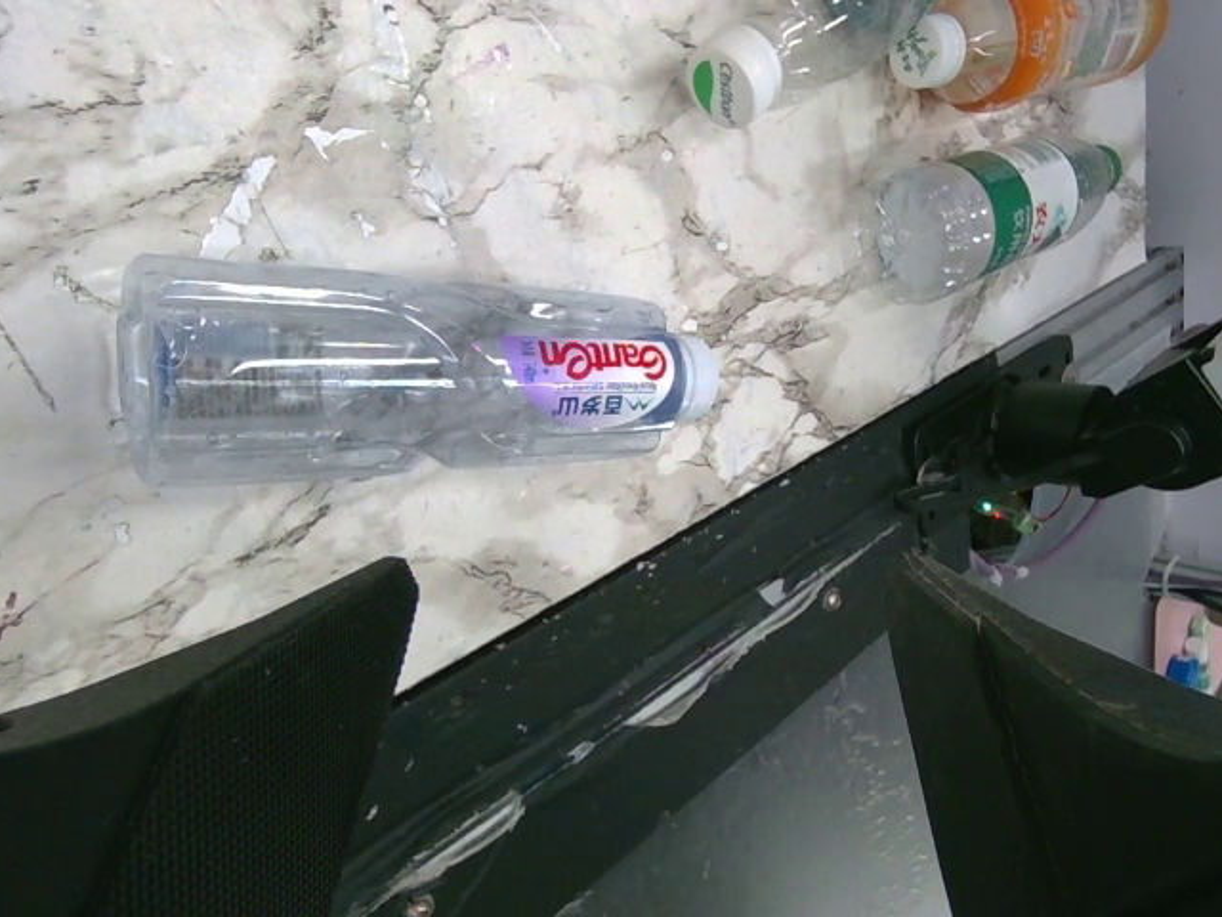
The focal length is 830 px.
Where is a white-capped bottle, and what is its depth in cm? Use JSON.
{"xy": [306, 373], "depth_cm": 20.4}
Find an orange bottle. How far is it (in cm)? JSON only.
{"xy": [991, 52], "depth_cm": 37.9}
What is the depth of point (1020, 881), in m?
0.094
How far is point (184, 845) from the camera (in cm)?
8.0
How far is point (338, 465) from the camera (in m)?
0.238
